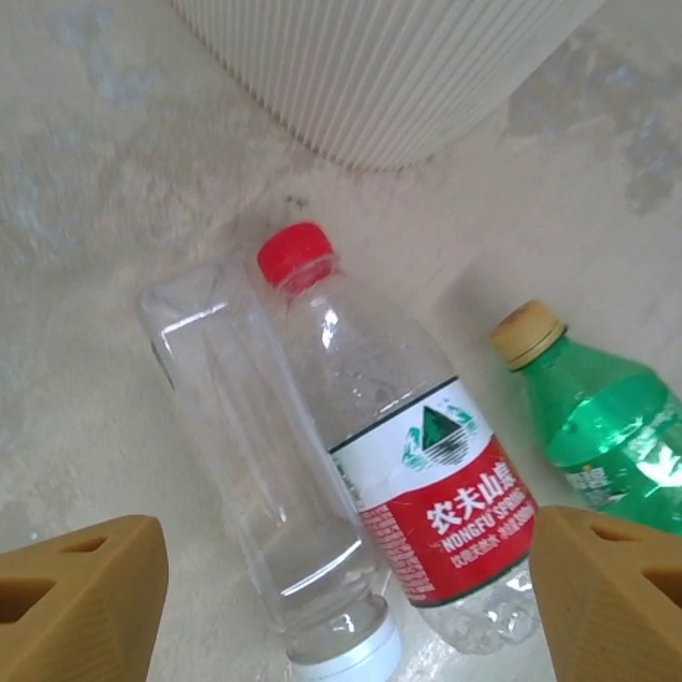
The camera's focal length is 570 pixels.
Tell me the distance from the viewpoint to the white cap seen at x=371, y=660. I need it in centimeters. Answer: approximately 19.5 cm
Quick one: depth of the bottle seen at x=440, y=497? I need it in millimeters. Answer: approximately 197 mm
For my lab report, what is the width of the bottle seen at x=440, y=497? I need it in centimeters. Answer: approximately 5.6 cm
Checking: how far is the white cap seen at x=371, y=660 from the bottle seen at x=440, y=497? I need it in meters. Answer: approximately 0.061 m
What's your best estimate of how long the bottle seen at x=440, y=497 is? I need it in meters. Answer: approximately 0.175 m
